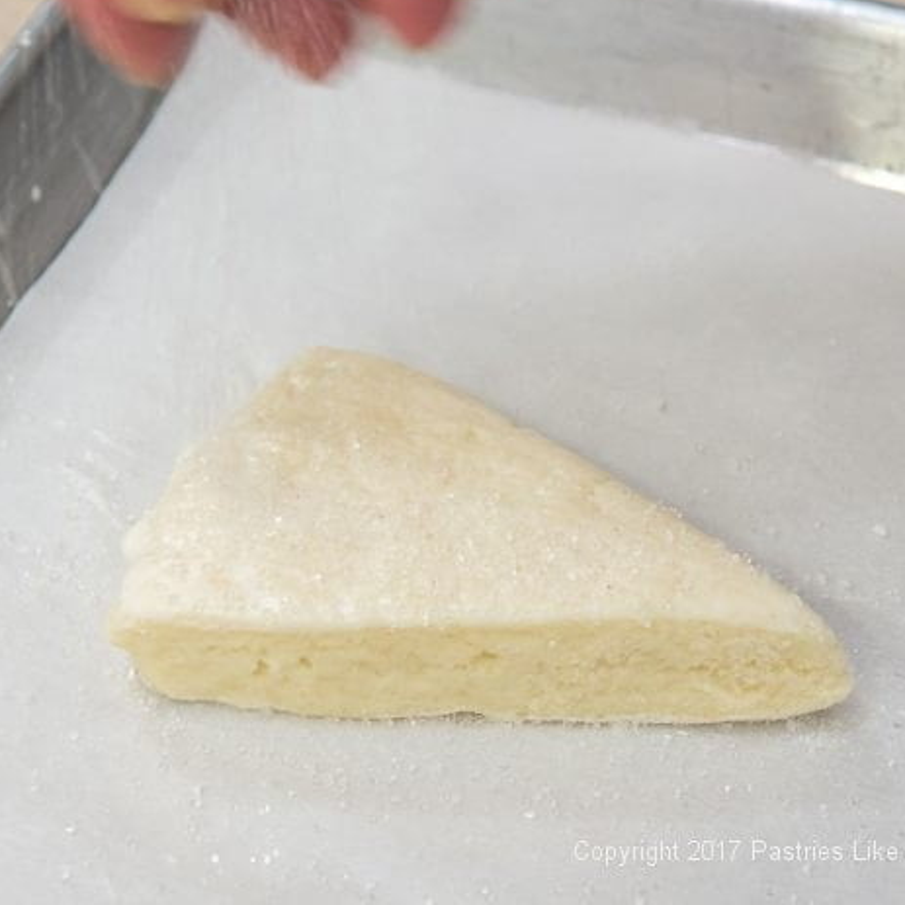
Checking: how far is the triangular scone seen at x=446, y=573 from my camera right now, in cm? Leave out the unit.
41
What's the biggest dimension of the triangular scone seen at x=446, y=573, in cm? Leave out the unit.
10
